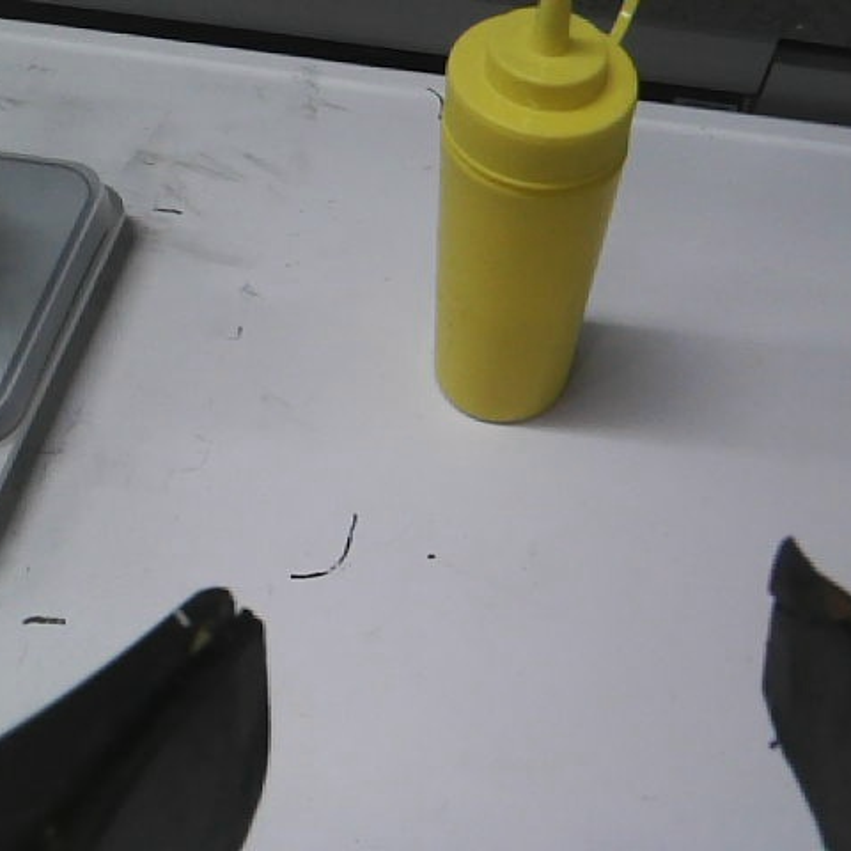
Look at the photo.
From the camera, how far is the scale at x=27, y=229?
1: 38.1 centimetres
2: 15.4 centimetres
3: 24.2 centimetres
1
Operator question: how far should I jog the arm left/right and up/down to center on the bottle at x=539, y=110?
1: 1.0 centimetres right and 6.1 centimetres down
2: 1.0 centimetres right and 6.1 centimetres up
2
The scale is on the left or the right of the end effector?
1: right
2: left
2
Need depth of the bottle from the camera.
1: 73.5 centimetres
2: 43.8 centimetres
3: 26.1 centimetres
3
